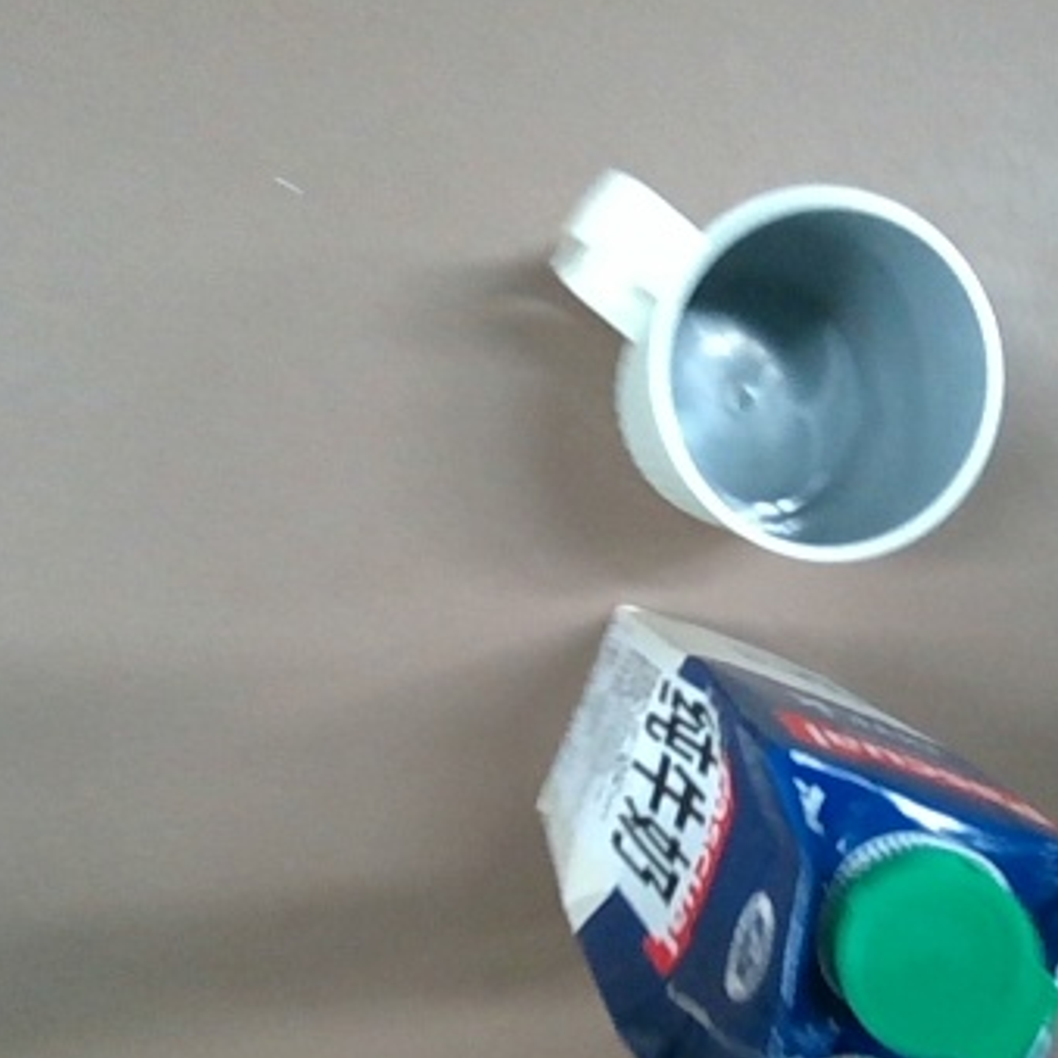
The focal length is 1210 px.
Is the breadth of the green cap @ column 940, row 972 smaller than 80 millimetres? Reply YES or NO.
YES
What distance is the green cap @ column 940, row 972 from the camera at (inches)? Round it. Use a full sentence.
The green cap @ column 940, row 972 appears at a camera distance of 7 inches.
